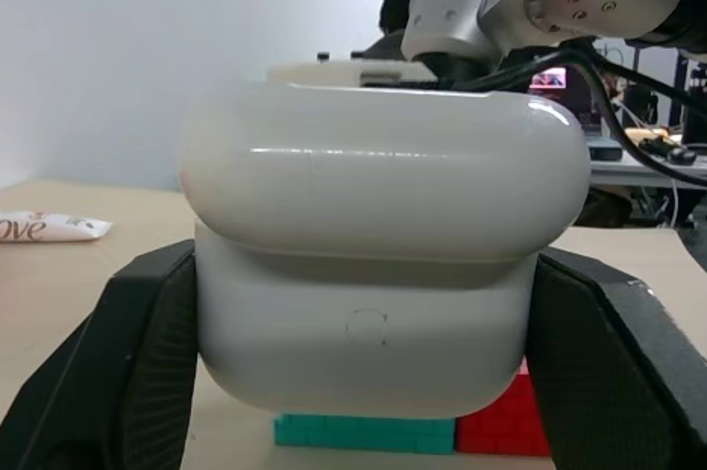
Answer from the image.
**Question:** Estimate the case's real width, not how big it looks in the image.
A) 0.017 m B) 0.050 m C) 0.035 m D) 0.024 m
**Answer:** B)

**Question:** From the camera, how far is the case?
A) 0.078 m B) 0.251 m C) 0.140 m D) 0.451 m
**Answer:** A)

